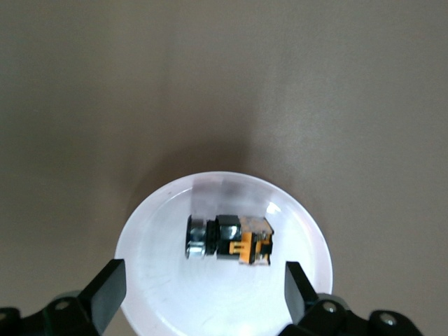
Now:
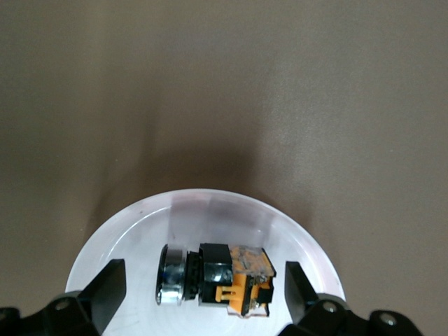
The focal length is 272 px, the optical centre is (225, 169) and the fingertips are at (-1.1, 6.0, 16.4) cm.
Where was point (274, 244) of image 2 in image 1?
[273, 213]
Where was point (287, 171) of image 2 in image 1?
[280, 156]
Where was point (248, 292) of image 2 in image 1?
[254, 246]
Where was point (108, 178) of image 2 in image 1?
[139, 168]
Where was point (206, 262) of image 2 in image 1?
[222, 226]
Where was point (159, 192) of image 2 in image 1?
[182, 177]
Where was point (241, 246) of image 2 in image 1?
[248, 216]
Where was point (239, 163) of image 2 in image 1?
[243, 151]
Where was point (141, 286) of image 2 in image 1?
[172, 251]
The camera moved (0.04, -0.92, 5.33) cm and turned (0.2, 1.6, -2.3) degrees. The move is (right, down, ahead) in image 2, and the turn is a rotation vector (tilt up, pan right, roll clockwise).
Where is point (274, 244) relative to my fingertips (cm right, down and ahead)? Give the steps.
Match in image 1: (273, 213)
Lens distortion: small
Without the rotation = (273, 213) rotated by (-0.2, -1.6, 2.3) degrees = (263, 216)
Disparity in y = 216 - 244 = -28 px
Pixels from centre = 216 - 169 = 47 px
Depth = (focal length * move down - pixels from centre * move ahead) / disparity = (272 * (-0.92) - 47 * 5.33) / (-28) = (-250.24 - 250.51) / (-28) = -500.75 / (-28) = 17.9 cm
Right of the camera = (x - centre x) * depth / focal length = (274 - 225) * 17.9 / 272 = 3.2 cm
Down from the camera = (y - centre y) * depth / focal length = (244 - 169) * 17.9 / 272 = 4.9 cm
From the fingertips = (right, down, depth) - fingertips = (3.2, 4.9, 17.9) - (-1.1, 6.0, 16.4) = (4.3, -1.1, 1.5) cm
Would the fingertips close on that exact spot? no
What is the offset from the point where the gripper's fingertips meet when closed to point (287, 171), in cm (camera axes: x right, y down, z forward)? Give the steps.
Match in image 1: (280, 156)
Lens distortion: small
Without the rotation = (280, 156) rotated by (-0.2, -1.6, 2.3) degrees = (273, 159)
Disparity in x = 273 - 287 = -14 px
Pixels from centre = 273 - 225 = 48 px
Depth = (focal length * move right - pixels from centre * move ahead) / disparity = (272 * 0.04 - 48 * 5.33) / (-14) = (10.88 - 255.84) / (-14) = -244.96 / (-14) = 17.5 cm
Right of the camera = (x - centre x) * depth / focal length = (287 - 225) * 17.5 / 272 = 4.0 cm
Down from the camera = (y - centre y) * depth / focal length = (171 - 169) * 17.5 / 272 = 0.1 cm
From the fingertips = (right, down, depth) - fingertips = (4.0, 0.1, 17.5) - (-1.1, 6.0, 16.4) = (5.1, -5.9, 1.1) cm
Would the fingertips close on that exact spot? no
